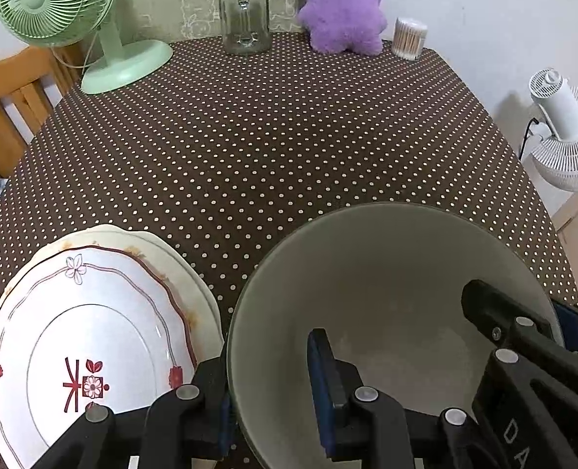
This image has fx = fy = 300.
Please tell me whether point <277, 393> or point <180, 428> is farther from the camera. Point <277, 393>
Between the desk near <273, 151> and point <74, 371>, which is nearer the lens? Point <74, 371>
Need the farther of point <478, 201> and the big grey-green bowl near <381, 288> from the camera. Point <478, 201>
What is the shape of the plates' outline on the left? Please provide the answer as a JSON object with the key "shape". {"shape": "round"}
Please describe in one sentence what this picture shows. The picture shows a black gripper above a table with a dark, white-dotted covering, on which there are a large grey-green bowl, a stack of plates with a floral design on top, a green fan, a glass jar and a purple plush object, with a white fan at the right edge.
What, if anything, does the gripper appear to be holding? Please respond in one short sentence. The gripper does not appear to be holding anything.
